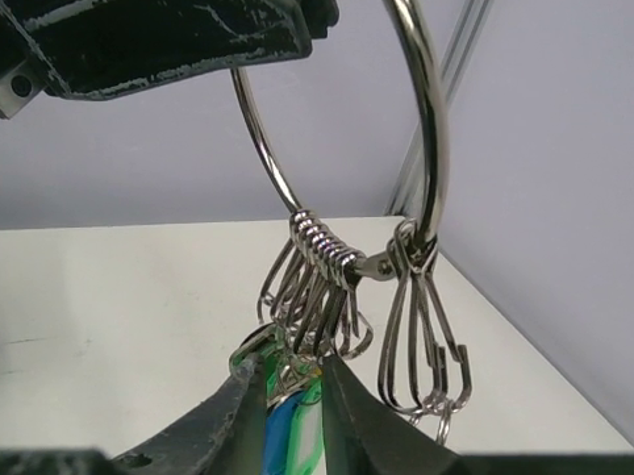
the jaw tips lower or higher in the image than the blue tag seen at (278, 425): Higher.
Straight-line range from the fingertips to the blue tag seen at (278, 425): 4 centimetres.
